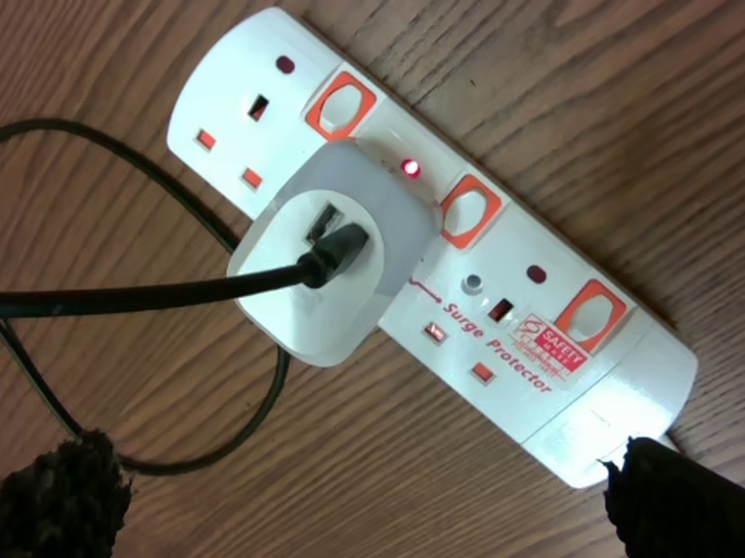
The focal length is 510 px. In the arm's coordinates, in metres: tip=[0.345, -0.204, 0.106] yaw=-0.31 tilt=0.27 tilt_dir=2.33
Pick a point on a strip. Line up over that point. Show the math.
Strip: at (568, 349)
Going straight down, the gripper lands at: (438, 304)
Offset right in the picture ≈ 0.044 m
Offset up in the picture ≈ -0.011 m
Picture right, in the arm's axes = (cos(yaw), sin(yaw)) = (cos(-0.31), sin(-0.31)) = (0.952, -0.305)
Picture up, in the arm's axes = (-sin(yaw), cos(yaw)) = (0.305, 0.952)
Move = offset right · picture right + offset up · picture up = 0.044 · (0.952, -0.305) + (-0.011) · (0.305, 0.952) = (0.039, -0.024) m
Target = tip + move = (0.345, -0.204) + (0.039, -0.024) = (0.384, -0.228) m
Length of the move = √(0.039² + (-0.024)²) = 0.046 m
Already lined up (within 0.02 m)? 0.046 ≥ 0.02, so no
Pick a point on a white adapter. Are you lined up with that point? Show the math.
White adapter: at (298, 321)
Going straight down, the gripper lands at: (438, 304)
Offset right in the picture ≈ -0.040 m
Offset up in the picture ≈ 0.002 m
Picture right, in the arm's axes = (cos(yaw), sin(yaw)) = (cos(-0.31), sin(-0.31)) = (0.952, -0.305)
Picture up, in the arm's axes = (-sin(yaw), cos(yaw)) = (0.305, 0.952)
Move = offset right · picture right + offset up · picture up = -0.040 · (0.952, -0.305) + 0.002 · (0.305, 0.952) = (-0.037, 0.014) m
Target = tip + move = (0.345, -0.204) + (-0.037, 0.014) = (0.308, -0.190) m
Length of the move = √((-0.037)² + 0.014²) = 0.040 m
Lined up (within 0.02 m)? 0.040 ≥ 0.02, so no
